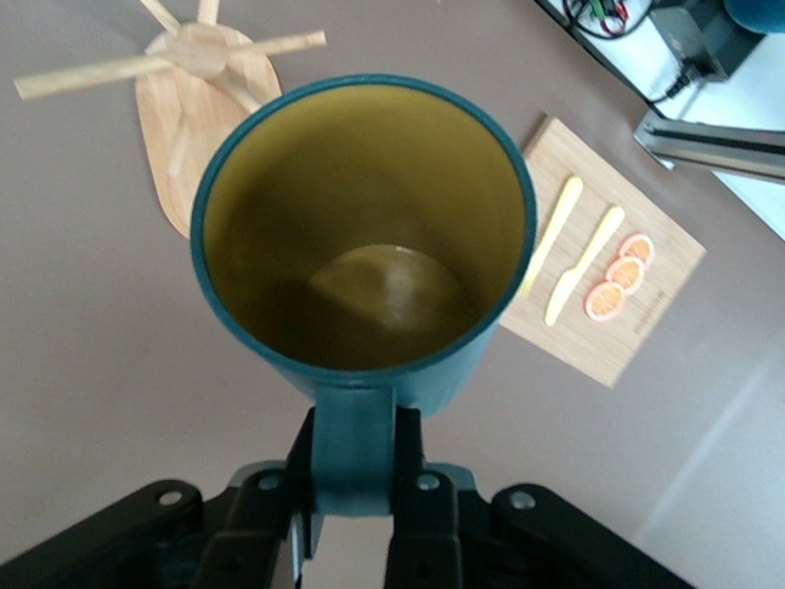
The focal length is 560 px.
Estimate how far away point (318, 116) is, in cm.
15.4
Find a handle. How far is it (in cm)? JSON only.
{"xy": [355, 417], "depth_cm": 12.4}
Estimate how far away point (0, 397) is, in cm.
54.3
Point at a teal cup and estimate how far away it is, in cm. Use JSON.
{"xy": [365, 208], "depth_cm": 19.8}
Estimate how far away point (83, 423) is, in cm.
57.8
